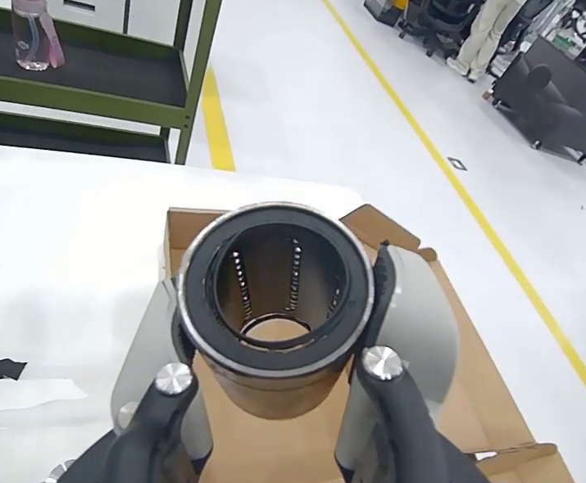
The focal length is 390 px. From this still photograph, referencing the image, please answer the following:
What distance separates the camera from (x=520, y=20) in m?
3.43

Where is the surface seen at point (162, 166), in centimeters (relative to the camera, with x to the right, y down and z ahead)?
(-19.7, -11.2, 60.0)

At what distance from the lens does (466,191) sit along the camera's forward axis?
2122mm

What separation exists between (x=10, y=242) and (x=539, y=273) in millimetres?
2060

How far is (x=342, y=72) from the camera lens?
262.7cm

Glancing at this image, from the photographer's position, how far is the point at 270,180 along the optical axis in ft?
2.16

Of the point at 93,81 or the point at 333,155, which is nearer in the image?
the point at 93,81

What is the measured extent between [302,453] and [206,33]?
2.749 ft

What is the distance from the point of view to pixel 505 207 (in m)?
2.16

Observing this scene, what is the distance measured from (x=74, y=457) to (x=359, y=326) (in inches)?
13.61

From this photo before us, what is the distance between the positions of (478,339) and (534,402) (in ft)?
3.31

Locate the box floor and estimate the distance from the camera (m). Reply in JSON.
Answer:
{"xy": [272, 452], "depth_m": 0.374}

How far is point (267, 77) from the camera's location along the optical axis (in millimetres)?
2228

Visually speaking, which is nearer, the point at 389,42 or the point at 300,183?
the point at 300,183

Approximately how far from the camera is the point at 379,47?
3.23 meters

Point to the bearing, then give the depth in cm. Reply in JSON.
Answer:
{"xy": [275, 218], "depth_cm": 11.8}

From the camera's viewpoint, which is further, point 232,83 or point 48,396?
point 232,83

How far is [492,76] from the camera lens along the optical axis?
12.232ft

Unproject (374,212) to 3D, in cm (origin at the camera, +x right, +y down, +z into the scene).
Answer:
(11.1, -4.0, 54.7)
